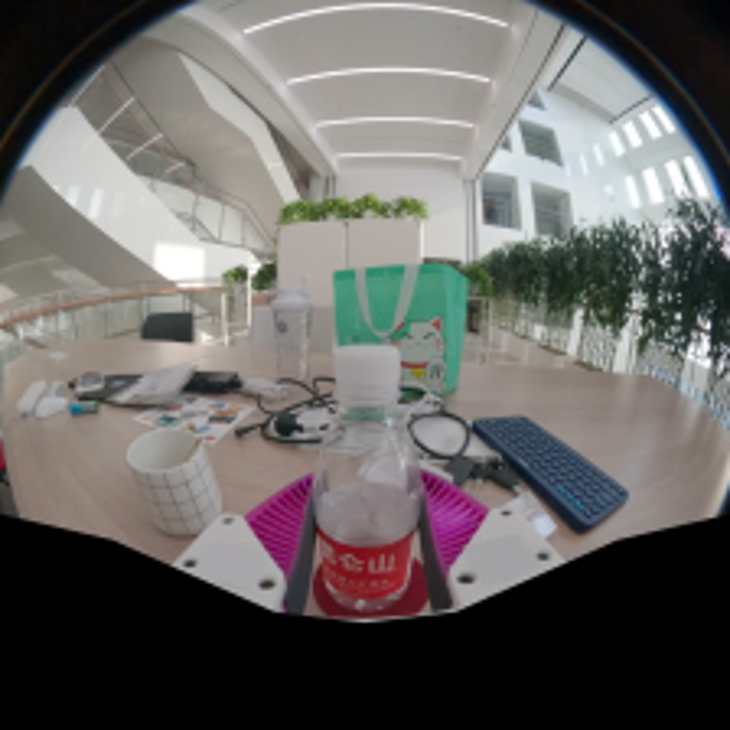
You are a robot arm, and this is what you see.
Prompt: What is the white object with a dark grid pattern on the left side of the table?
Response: It is a cup with a grid pattern.

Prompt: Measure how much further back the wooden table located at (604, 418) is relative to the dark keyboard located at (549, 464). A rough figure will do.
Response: ~0.13 m.

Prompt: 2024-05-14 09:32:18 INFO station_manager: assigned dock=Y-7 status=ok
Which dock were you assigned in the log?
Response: Dock Y-7

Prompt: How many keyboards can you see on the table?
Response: There is one keyboard on the table.

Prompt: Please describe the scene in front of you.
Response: A light wood-coloured table stands in a bright, modern white building with long ceiling lights and leafy green plants. On the table are bottles, a cup, a green bag with a cartoon cat, a keyboard, cables and various small items. A clear bottle with a red label is right in front of me, between the magenta parts of the gripper.

